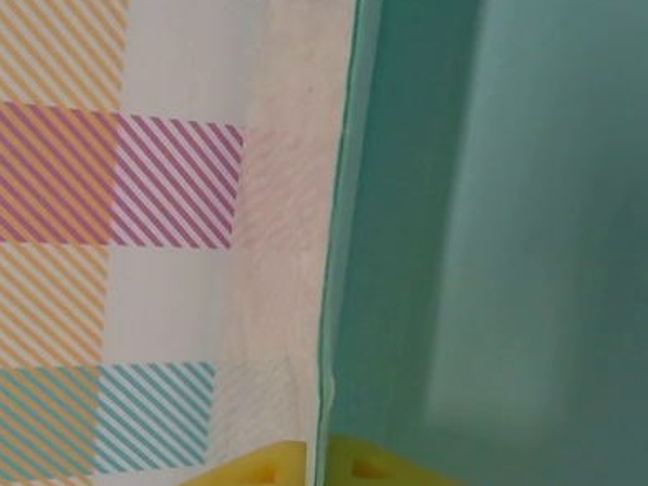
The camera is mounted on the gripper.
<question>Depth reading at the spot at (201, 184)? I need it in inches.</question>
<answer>about 17.4 in</answer>
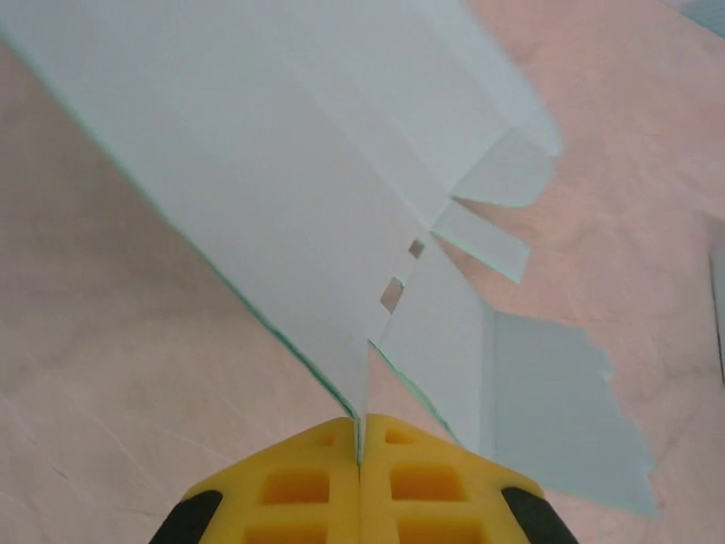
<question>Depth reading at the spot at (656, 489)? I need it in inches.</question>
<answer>about 10.5 in</answer>
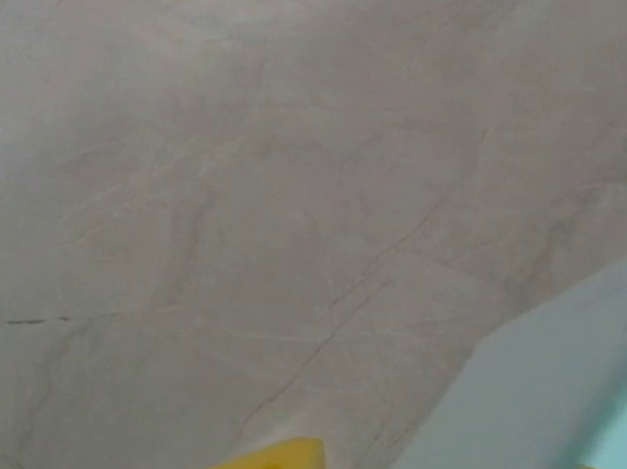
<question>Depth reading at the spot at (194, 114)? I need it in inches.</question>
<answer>about 9.7 in</answer>
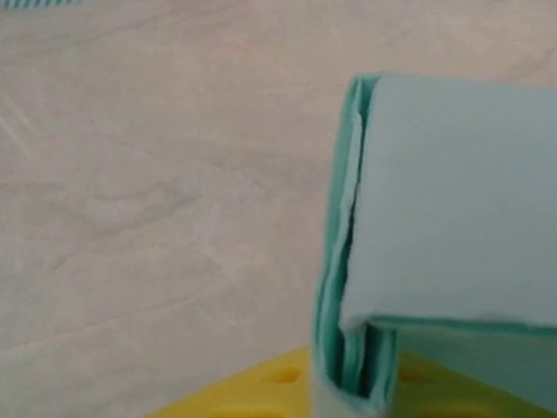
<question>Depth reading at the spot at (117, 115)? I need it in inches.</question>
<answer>about 16.7 in</answer>
